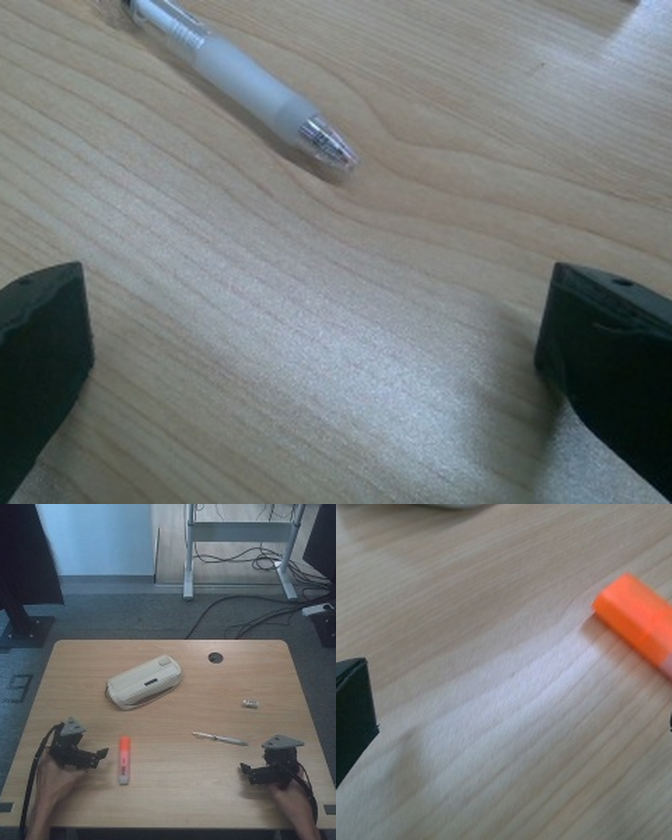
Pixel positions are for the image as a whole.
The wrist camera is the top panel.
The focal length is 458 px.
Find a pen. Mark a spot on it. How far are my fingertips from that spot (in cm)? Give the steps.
Where the fingertips would meet: pixel (308, 278), depth ≈ 11.2 cm
Pen: pixel (248, 79), depth ≈ 12.1 cm
Ahead = object depth − fingertip depth = 12.1 − 11.2 = 0.9 cm
Right of the fingertips ≈ -1.5 cm
Down from the fingertips ≈ -5.2 cm
Distance = √(ahead² + right² + down²) = √(0.9² + (-1.5)² + (-5.2)²) = 5.5 cm
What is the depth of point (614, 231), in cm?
11.1
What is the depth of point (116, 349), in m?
0.10
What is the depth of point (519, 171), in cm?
11.9
